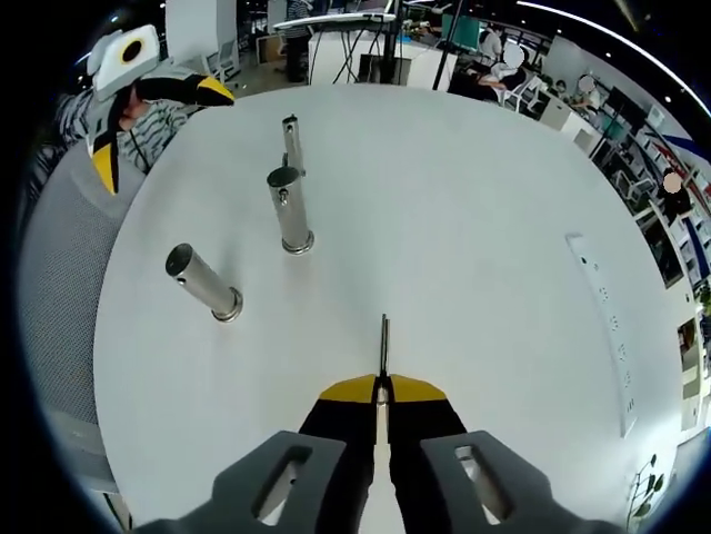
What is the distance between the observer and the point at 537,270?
0.193 metres

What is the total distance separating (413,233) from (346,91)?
359mm

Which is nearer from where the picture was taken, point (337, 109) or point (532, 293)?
point (532, 293)

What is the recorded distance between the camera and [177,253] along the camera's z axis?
91 millimetres

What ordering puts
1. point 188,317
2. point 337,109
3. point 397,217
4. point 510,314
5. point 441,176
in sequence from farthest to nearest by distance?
point 337,109 → point 441,176 → point 397,217 → point 510,314 → point 188,317

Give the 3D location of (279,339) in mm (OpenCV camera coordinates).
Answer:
(-59, 44, 142)

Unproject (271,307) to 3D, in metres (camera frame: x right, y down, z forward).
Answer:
(-0.068, 0.024, 0.151)

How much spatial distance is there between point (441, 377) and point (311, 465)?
118 millimetres

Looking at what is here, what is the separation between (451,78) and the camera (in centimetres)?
148.5

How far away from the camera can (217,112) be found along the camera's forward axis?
0.303 metres

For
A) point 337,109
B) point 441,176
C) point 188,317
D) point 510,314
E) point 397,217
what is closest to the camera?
point 188,317

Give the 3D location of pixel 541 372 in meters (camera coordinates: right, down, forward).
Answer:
(0.143, 0.083, 0.145)

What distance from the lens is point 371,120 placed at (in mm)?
290

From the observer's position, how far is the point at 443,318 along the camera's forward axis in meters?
0.161

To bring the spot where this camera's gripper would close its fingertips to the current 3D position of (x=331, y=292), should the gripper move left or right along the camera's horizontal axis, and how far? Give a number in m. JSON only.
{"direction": "left", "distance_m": 0.030}

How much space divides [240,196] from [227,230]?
0.043 metres

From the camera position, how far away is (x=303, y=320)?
5.89 inches

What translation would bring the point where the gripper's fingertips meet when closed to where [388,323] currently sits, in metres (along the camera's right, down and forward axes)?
(0.008, -0.028, 0.029)

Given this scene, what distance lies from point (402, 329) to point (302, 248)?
0.094 meters

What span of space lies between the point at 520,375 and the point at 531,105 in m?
3.792

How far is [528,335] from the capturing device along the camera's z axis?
159mm

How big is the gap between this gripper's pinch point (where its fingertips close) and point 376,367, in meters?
0.015

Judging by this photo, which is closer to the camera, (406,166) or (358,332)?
(358,332)

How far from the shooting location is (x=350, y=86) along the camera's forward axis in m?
0.373

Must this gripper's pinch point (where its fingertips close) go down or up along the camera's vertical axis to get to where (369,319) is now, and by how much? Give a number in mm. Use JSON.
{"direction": "up", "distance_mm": 30}

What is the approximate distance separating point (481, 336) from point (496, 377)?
3.4 cm

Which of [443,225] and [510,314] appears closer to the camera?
[510,314]
